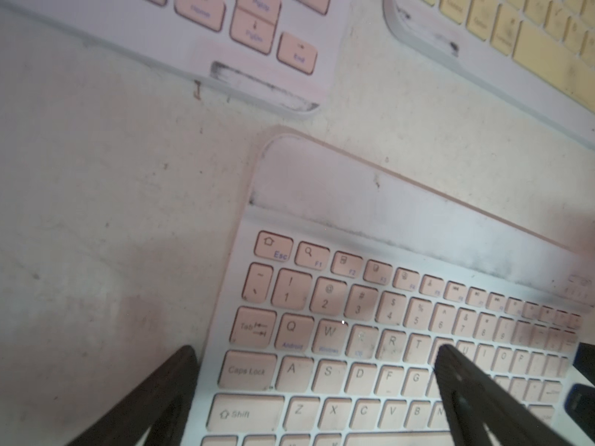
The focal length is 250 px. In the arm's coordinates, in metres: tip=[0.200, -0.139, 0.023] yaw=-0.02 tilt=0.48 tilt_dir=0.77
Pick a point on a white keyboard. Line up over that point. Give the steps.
White keyboard: pixel (258, 50)
Spot straight below the gripper: (304, 339)
Gap right in the image ≈ -0.016 m
Gap up in the image ≈ 0.106 m
Image right, in the arm's axes = (cos(yaw), sin(yaw)) = (cos(-0.02), sin(-0.02)) = (1.000, -0.020)
Image up, in the arm's axes = (-sin(yaw), cos(yaw)) = (0.020, 1.000)
Move = gap right * image right + gap up * image up = -0.016 * (1.000, -0.020) + 0.106 * (0.020, 1.000) = (-0.014, 0.106) m
Target = tip + move = (0.200, -0.139) + (-0.014, 0.106) = (0.186, -0.033) m
Distance to move = sqrt((-0.014)^2 + 0.106^2) = 0.107 m
Lined up before moving (within 0.02 m)? 0.107 >= 0.02, so no
